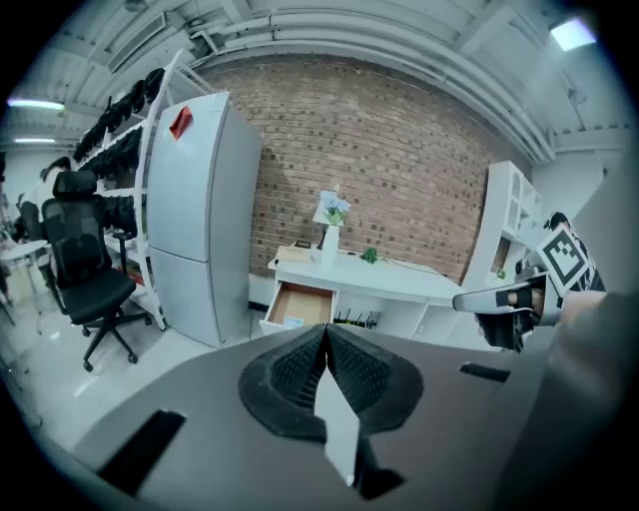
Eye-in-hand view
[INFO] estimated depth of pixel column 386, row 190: 110.8 centimeters
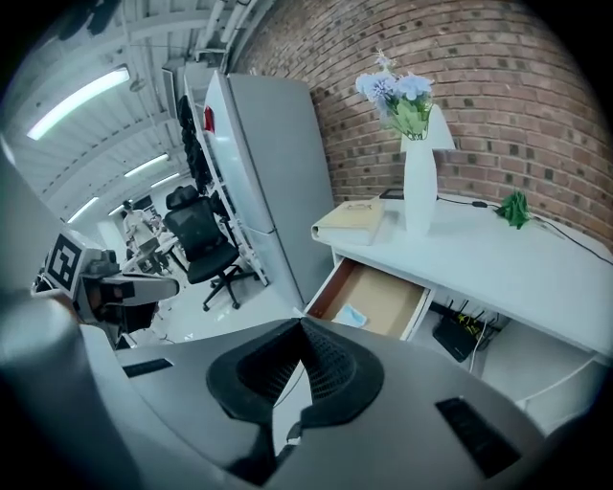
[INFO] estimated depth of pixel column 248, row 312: 117.9 centimeters
